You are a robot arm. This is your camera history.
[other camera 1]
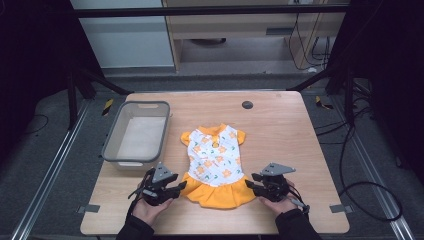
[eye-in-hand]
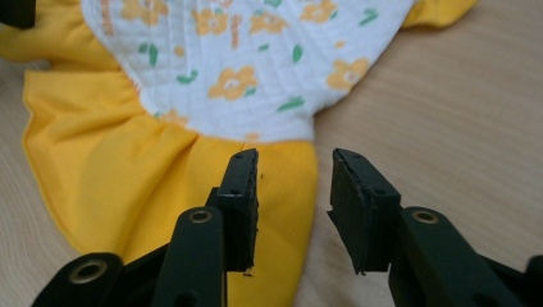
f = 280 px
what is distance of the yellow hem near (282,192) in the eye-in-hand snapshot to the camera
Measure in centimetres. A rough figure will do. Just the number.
10
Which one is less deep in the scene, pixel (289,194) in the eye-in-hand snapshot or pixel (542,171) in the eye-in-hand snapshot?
pixel (289,194) in the eye-in-hand snapshot
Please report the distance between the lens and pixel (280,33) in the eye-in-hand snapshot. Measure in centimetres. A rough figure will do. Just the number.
18
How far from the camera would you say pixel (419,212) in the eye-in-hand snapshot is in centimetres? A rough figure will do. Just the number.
7
